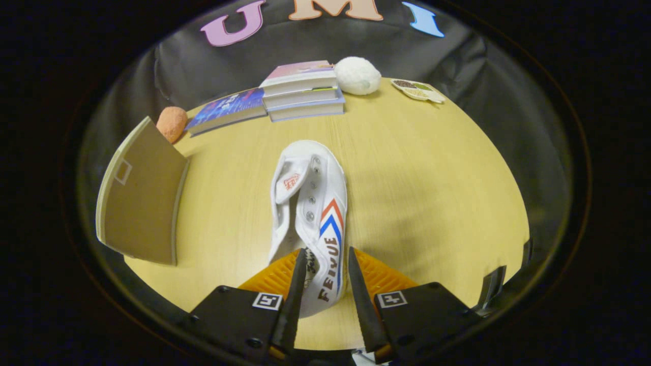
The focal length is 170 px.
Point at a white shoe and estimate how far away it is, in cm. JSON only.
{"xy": [308, 212], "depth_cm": 15.8}
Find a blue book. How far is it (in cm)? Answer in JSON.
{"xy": [324, 107], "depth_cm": 31.5}
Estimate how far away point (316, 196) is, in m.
0.170
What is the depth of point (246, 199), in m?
0.221
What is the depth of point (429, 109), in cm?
35.3
